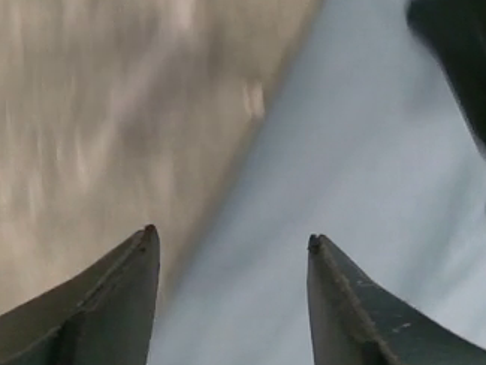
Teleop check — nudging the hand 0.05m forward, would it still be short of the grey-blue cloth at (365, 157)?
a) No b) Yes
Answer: b) Yes
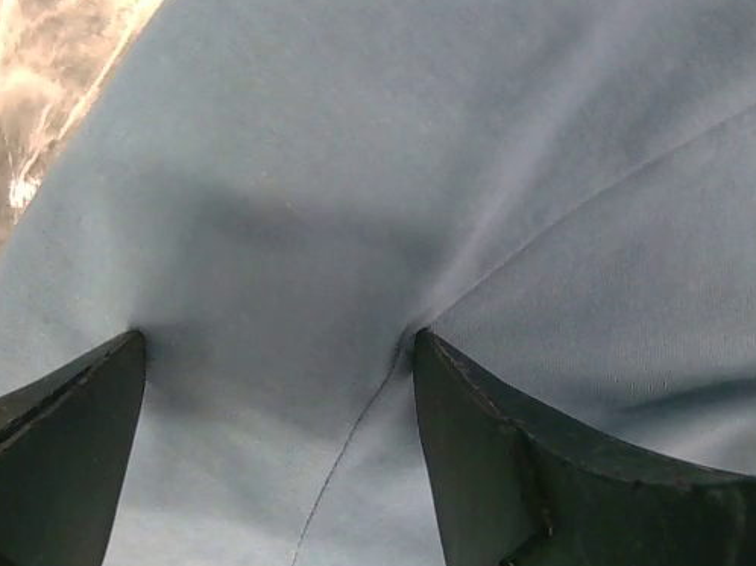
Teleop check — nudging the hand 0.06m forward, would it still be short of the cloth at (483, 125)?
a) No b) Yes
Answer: a) No
